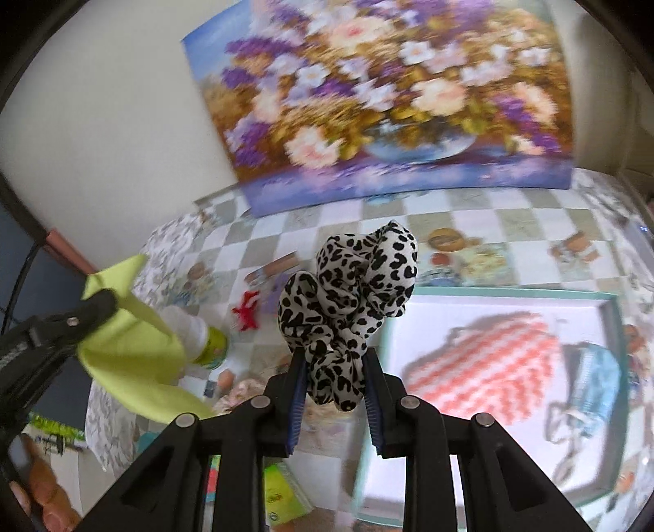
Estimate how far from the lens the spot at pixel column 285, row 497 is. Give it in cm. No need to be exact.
18
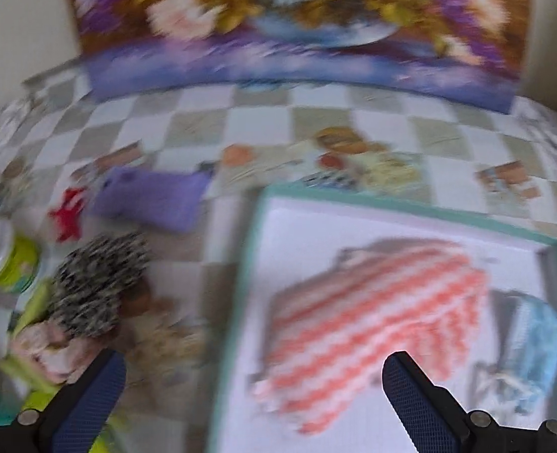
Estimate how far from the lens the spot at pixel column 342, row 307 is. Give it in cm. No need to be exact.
19
